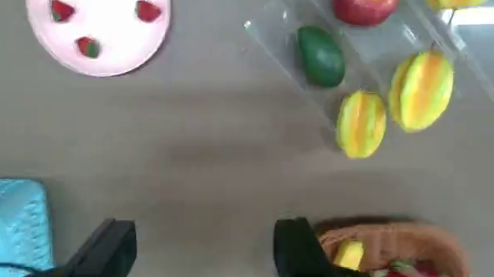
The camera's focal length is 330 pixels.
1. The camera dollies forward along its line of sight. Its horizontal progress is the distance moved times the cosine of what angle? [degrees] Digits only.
72
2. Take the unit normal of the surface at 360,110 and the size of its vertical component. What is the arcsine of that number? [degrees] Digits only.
61
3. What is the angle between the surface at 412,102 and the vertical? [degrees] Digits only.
72
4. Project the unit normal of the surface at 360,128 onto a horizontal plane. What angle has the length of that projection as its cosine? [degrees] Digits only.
65
